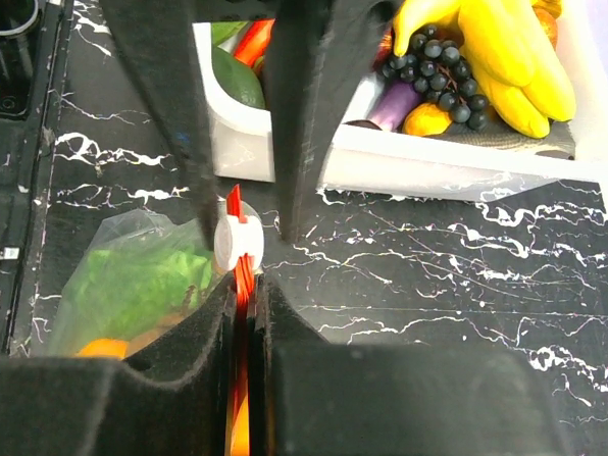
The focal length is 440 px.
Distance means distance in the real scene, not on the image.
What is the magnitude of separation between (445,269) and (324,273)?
14.8cm

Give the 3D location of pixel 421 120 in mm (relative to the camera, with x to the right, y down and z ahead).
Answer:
(123, -113, 476)

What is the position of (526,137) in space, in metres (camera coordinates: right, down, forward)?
(0.222, -0.091, 0.458)

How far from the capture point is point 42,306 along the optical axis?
0.32 m

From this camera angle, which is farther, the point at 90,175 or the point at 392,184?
the point at 392,184

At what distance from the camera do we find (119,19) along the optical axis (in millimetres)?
88

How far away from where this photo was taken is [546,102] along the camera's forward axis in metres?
0.42

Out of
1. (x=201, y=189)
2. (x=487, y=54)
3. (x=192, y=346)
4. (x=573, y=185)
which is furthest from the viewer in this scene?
(x=573, y=185)

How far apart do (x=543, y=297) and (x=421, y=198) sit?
0.19 m

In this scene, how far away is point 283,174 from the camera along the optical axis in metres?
0.14

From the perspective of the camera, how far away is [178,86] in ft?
0.34

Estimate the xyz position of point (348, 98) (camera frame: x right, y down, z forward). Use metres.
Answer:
(0.012, -0.035, 0.121)

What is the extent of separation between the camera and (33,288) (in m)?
0.32

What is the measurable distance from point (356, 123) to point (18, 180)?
297mm

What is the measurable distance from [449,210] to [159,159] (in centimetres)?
32.8

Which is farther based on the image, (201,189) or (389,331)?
(389,331)

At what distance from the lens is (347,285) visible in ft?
1.44

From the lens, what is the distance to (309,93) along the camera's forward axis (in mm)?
116

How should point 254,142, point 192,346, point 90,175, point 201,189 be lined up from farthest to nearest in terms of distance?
point 90,175 > point 254,142 > point 201,189 > point 192,346

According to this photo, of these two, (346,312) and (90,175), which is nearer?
(90,175)

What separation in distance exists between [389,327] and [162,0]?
401mm

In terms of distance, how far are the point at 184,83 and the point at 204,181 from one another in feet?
0.10

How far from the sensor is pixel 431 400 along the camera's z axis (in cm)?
3.2
